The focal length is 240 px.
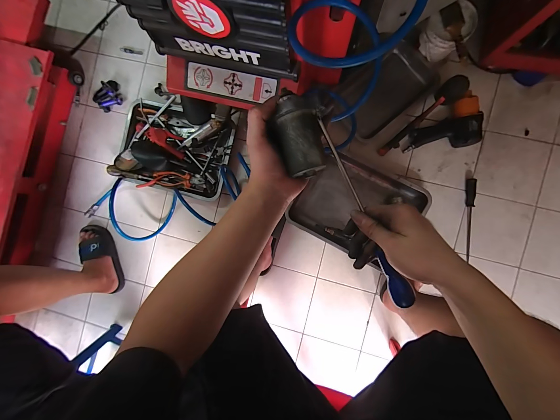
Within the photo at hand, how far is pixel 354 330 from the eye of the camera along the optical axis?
826 millimetres

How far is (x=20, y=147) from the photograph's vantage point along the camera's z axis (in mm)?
742

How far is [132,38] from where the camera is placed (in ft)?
2.977

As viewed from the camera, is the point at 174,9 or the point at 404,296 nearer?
the point at 404,296

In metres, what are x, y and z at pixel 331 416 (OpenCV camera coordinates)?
(0.083, 0.335, 0.389)

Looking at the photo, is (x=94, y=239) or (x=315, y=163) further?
(x=94, y=239)

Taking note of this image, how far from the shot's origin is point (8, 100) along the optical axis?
0.749 meters

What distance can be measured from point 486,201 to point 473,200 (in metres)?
0.040

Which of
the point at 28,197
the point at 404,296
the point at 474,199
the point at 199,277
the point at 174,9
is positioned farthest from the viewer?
the point at 28,197

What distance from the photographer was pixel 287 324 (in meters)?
0.844

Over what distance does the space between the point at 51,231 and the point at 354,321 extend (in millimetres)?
1192

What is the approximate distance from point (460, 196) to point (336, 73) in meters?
0.565

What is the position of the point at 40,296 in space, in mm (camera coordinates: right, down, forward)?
(-552, 200, 553)

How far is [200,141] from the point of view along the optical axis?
2.789ft

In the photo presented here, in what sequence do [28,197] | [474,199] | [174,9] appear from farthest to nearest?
[28,197] > [474,199] > [174,9]

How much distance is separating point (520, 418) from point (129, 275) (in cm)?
106.4

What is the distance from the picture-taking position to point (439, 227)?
2.521ft

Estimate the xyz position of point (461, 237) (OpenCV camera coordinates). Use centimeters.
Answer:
(59.0, 9.1, 78.2)

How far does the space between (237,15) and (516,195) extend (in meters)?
0.959

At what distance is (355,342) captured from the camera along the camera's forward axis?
824 millimetres

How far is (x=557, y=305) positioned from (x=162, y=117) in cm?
143.5

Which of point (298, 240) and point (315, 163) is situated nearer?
point (315, 163)

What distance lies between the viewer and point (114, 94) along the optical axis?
0.883m
